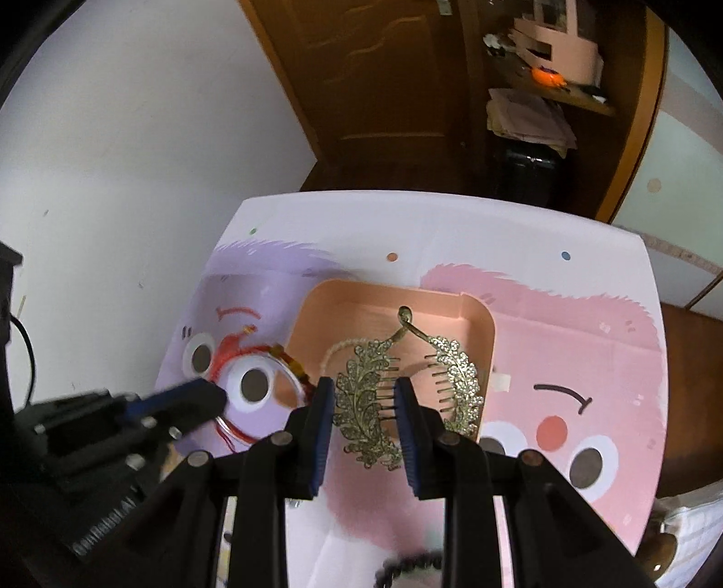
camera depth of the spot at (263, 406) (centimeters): 26.5
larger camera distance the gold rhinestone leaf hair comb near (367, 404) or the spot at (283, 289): spot at (283, 289)
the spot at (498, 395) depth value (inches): 8.5
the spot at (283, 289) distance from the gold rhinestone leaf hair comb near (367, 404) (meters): 0.238
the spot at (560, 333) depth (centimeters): 22.5
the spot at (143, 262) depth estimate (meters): 0.650
